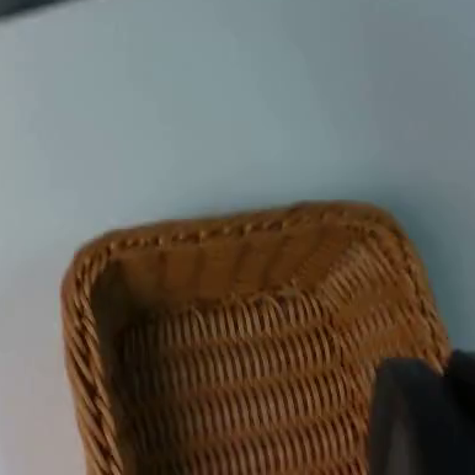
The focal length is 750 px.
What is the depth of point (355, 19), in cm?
51.4
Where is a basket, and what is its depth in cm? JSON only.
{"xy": [87, 375], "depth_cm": 34.3}
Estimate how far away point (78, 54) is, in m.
0.443
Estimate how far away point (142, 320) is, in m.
0.405
